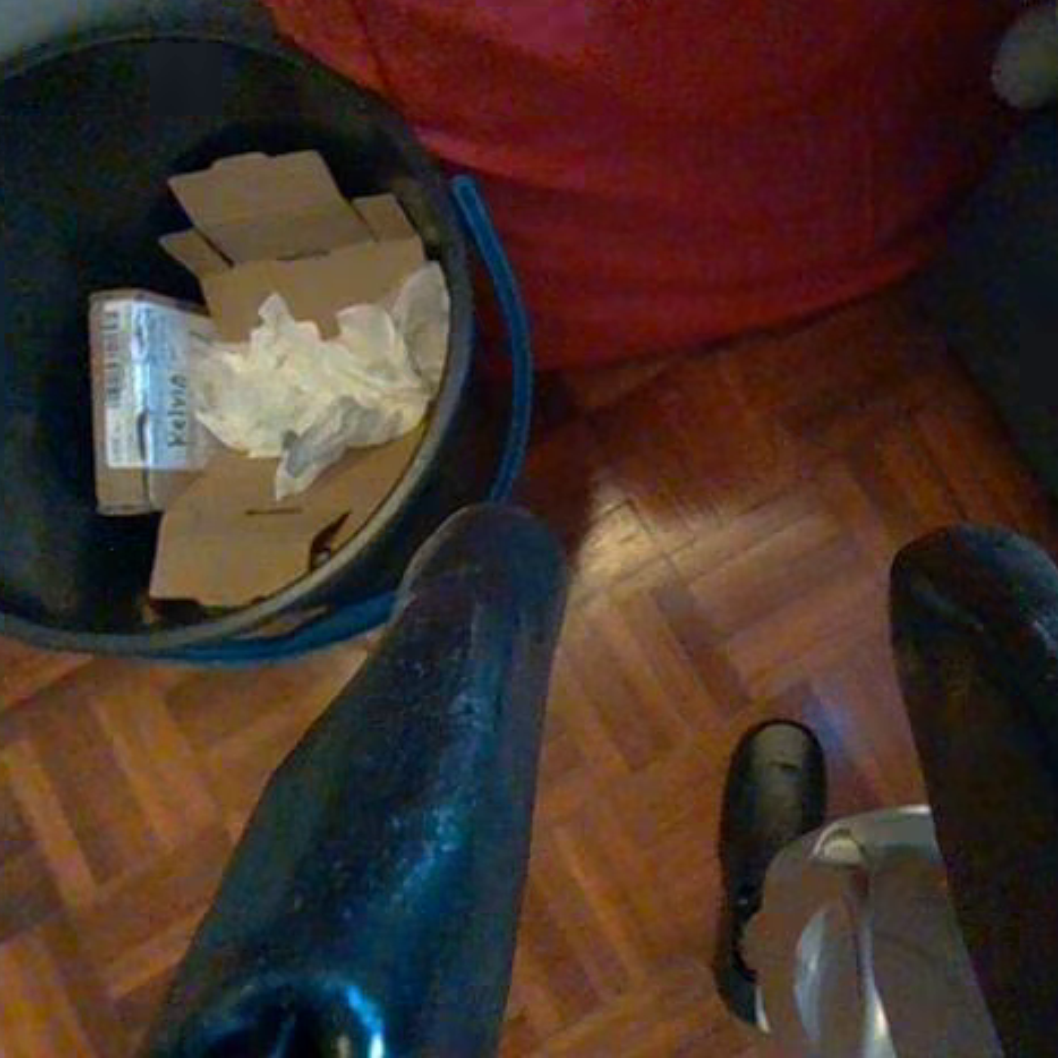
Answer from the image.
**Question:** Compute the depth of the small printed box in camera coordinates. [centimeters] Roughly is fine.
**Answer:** 54 centimetres

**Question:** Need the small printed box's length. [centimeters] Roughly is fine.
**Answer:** 13 centimetres

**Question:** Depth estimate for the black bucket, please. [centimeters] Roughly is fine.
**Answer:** 41 centimetres

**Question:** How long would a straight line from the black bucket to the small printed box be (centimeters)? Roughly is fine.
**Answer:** 25 centimetres

